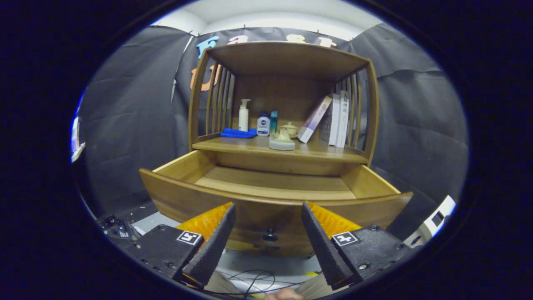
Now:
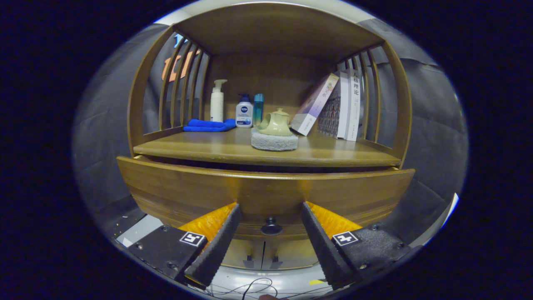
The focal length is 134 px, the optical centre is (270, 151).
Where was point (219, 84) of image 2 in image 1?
[245, 102]
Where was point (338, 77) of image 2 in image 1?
[331, 99]
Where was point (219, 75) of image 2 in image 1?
[243, 92]
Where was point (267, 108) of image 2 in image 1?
[280, 122]
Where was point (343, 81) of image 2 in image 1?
[335, 102]
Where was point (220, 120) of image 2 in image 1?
[245, 129]
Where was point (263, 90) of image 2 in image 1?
[277, 107]
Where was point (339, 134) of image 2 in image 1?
[330, 142]
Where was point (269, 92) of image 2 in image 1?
[282, 109]
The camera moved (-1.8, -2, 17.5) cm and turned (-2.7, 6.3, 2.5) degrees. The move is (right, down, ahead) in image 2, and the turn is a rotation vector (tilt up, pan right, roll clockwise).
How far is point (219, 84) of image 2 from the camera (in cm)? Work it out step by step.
Same point in image 1: (245, 102)
Lens distortion: too large to triangulate
Depth: about 38.4 cm
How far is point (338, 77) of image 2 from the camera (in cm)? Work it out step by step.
Same point in image 1: (331, 99)
Lens distortion: too large to triangulate
Depth: about 30.2 cm
